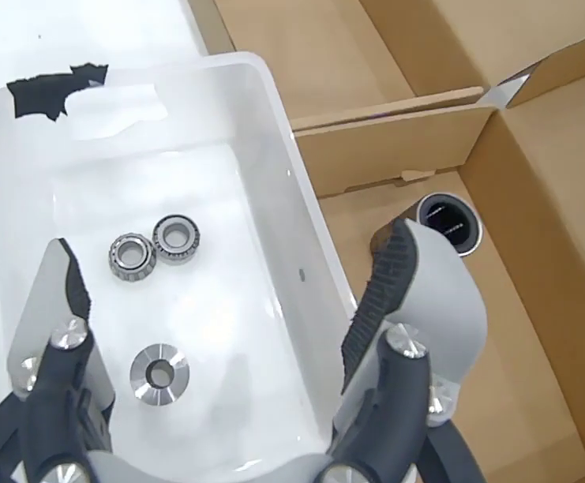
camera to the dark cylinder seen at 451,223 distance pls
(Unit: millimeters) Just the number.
304
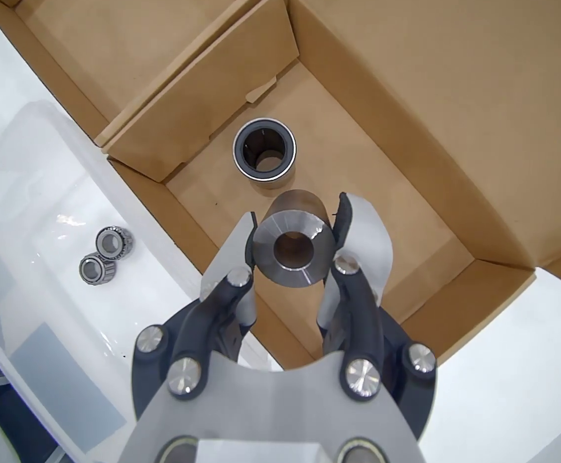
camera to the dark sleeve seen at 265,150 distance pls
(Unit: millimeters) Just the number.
223
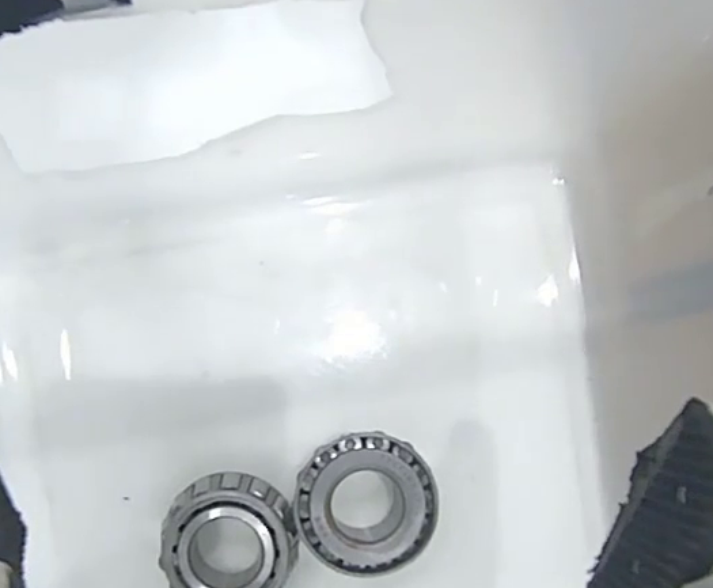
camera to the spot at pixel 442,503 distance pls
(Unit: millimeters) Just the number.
180
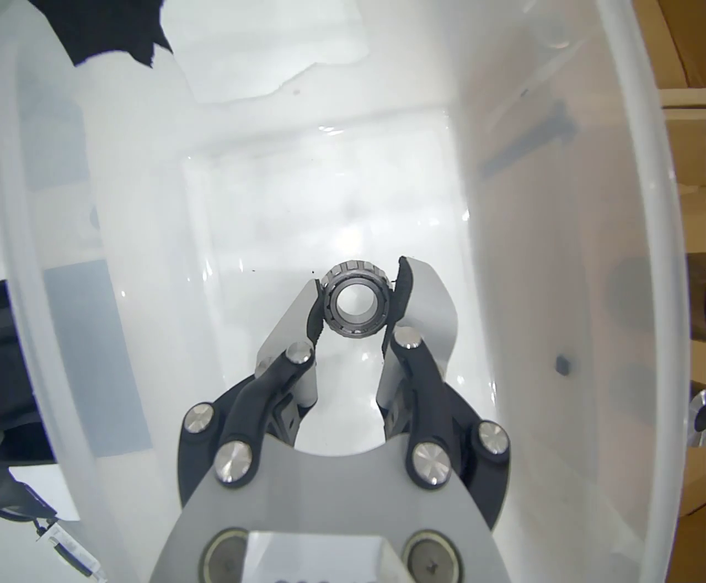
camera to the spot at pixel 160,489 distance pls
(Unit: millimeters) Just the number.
163
